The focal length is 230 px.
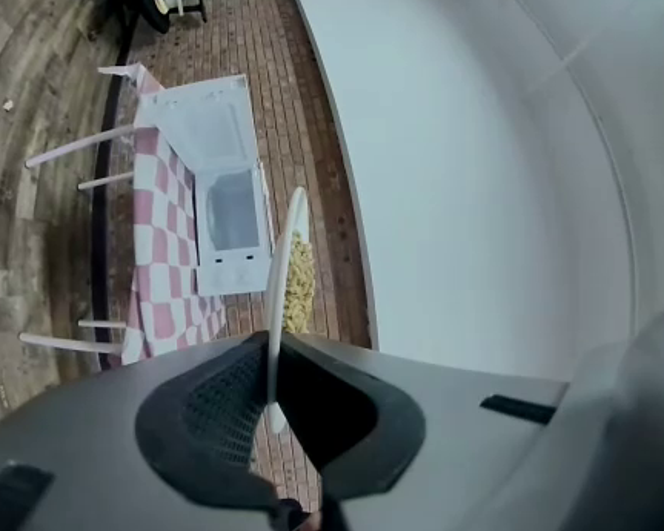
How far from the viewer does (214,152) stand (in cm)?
58.4

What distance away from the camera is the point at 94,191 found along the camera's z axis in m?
0.824

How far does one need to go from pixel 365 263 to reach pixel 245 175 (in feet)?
2.134

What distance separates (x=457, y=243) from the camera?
115.8cm

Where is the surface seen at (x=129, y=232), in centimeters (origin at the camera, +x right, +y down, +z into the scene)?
(-105.6, -13.4, 92.1)

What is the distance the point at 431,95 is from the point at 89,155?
2.091 metres

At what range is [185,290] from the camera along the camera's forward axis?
55.2 centimetres

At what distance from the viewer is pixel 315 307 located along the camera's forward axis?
113.3cm

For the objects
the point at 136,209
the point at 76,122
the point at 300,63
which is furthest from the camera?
the point at 300,63

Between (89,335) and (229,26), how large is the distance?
88.84 inches

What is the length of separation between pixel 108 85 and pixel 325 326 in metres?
2.108

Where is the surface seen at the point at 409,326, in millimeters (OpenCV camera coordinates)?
(356, 279, 1095)

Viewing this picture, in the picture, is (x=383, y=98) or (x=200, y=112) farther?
(x=383, y=98)

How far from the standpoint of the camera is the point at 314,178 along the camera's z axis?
113.3 cm

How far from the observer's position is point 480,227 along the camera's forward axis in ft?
3.930

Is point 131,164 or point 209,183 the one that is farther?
point 131,164

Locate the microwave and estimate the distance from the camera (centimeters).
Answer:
[232, 215], 70.1 centimeters

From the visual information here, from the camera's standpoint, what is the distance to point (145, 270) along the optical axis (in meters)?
0.382
